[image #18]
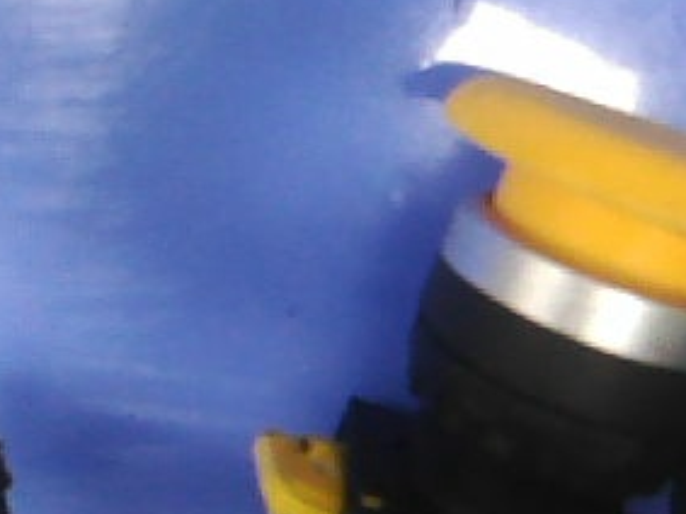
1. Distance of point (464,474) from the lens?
11.1 cm.
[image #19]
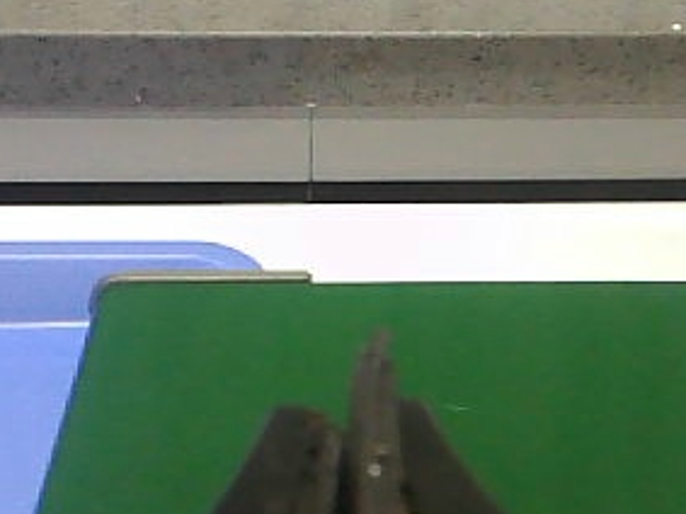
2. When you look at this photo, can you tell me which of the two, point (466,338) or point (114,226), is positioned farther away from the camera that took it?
Point (114,226).
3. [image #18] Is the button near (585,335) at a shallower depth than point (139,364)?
Yes.
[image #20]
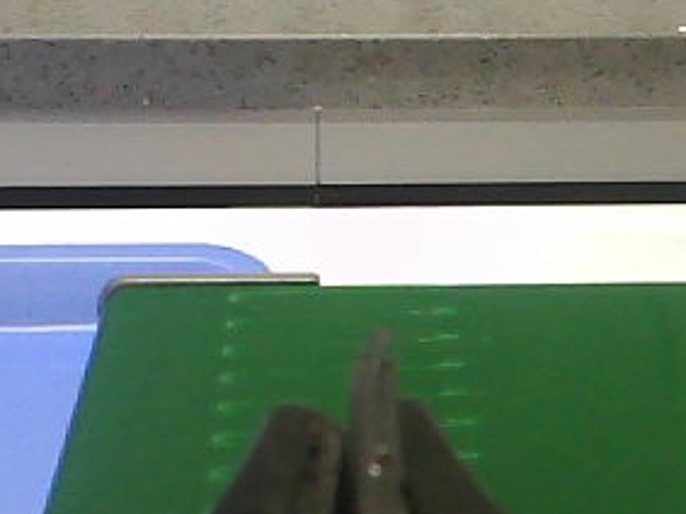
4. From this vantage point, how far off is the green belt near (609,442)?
36.4 cm.
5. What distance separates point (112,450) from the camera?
36.3 cm.
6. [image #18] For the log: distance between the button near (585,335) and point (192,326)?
5.0 cm.
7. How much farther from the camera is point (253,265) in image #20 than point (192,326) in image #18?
38.1 cm.
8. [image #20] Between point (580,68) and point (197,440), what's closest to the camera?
Point (197,440).
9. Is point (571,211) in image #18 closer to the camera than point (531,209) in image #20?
Yes.
